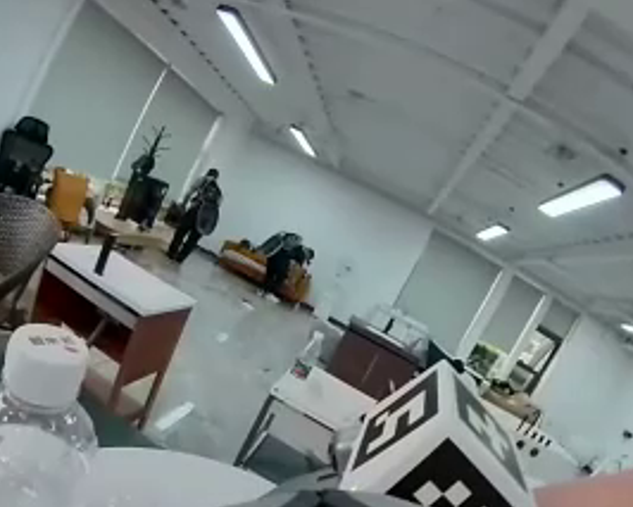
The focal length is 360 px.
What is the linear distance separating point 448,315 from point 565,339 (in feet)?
5.953

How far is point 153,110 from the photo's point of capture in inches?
185.76

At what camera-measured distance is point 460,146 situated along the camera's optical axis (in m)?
3.704

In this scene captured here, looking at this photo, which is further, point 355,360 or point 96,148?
point 96,148

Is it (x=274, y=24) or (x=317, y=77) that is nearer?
(x=274, y=24)

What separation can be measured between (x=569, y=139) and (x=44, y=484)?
3031 millimetres

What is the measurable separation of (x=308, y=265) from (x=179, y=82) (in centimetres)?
317.4

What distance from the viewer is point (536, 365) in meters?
4.515

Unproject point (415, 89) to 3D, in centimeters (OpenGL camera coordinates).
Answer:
(88.7, 152.6, -318.3)

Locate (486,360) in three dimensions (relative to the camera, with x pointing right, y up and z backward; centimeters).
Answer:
(240.4, -145.3, -459.6)

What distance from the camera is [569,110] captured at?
220.6 cm

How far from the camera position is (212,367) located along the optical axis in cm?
277.1

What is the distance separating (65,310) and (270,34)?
10.304ft

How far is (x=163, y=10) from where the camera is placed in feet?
12.956

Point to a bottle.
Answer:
(20,455)

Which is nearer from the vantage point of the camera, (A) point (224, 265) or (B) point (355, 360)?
(B) point (355, 360)

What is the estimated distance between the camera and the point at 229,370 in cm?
286.3

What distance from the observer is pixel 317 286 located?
195.03 inches
